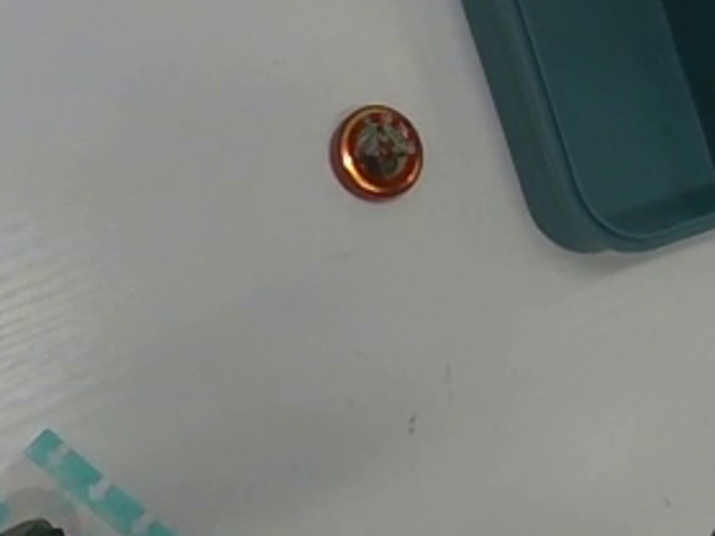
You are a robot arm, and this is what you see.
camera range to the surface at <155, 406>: 11.2 inches
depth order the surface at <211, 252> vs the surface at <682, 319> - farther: the surface at <682, 319>
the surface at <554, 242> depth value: 13.3 inches
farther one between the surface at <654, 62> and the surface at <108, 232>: the surface at <654, 62>
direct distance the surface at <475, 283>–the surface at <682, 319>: 3.0 inches
